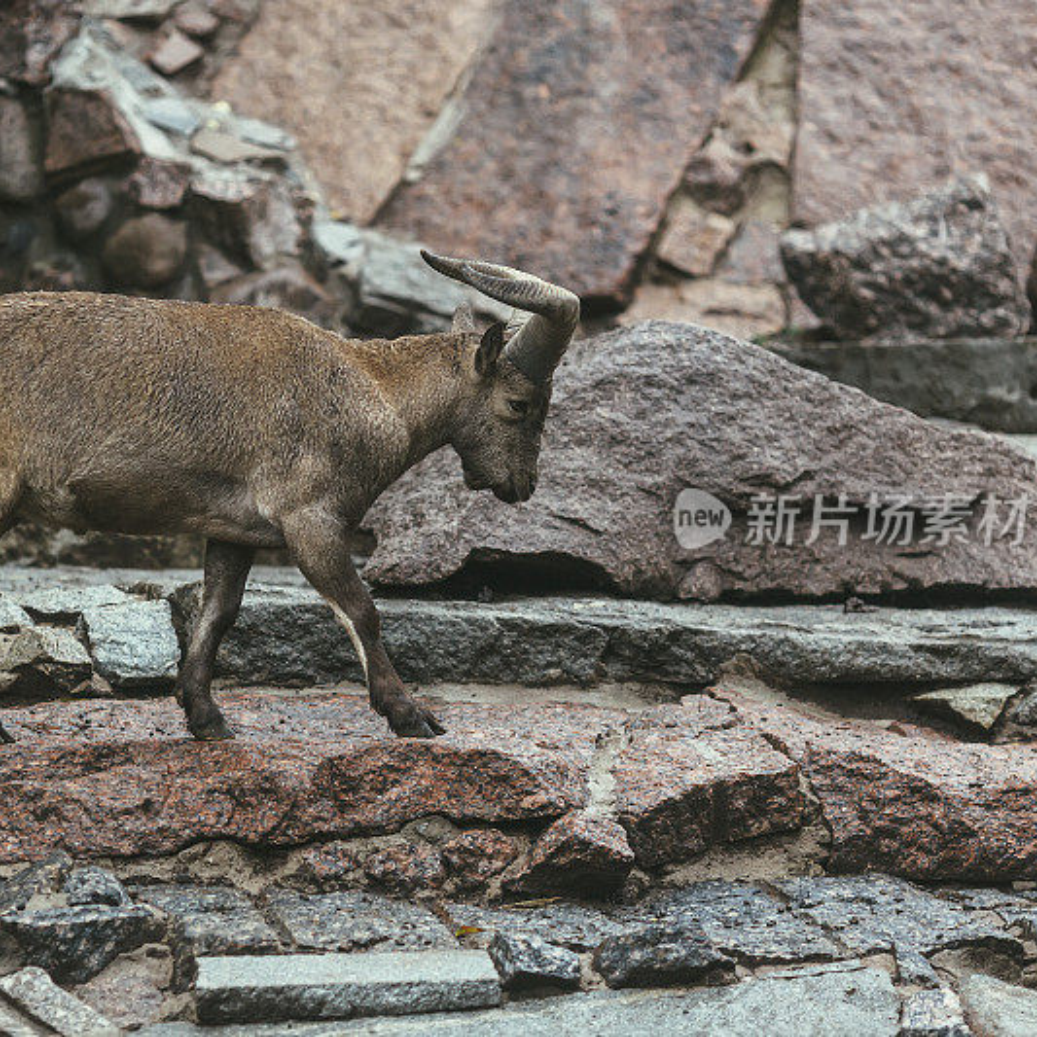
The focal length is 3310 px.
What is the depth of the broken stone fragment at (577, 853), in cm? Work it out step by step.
Edges: (504, 883), (625, 881)
Real size ~ 32.0 cm
Apparent size = sqrt((625 - 504)**2 + (883 - 881)**2) = 121 px
Distance from the camera = focal length * real size / apparent size = 3310 * 32.0 / 121 = 875.4 cm
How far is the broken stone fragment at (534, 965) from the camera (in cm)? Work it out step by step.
Edges: (491, 958), (580, 958)
Real size ~ 21.4 cm
Apparent size = 580 - 491 = 89 px
Distance from the camera = focal length * real size / apparent size = 3310 * 21.4 / 89 = 795.9 cm
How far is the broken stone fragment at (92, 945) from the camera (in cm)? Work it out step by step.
Edges: (15, 944), (165, 929)
Real size ~ 35.2 cm
Apparent size = sqrt((165 - 15)**2 + (944 - 929)**2) = 151 px
Distance from the camera = focal length * real size / apparent size = 3310 * 35.2 / 151 = 771.6 cm
